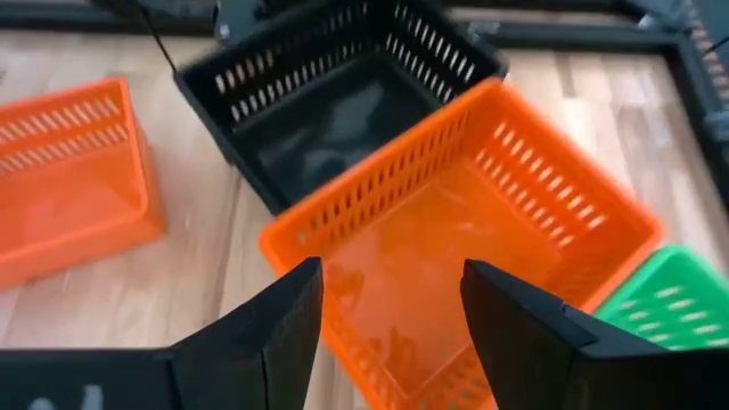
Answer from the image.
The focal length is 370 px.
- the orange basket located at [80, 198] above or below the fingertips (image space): Above.
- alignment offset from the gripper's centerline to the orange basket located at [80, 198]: Left: 23 centimetres, down: 4 centimetres.
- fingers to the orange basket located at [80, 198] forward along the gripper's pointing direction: 18 centimetres.
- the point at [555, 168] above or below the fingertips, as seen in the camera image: Above.
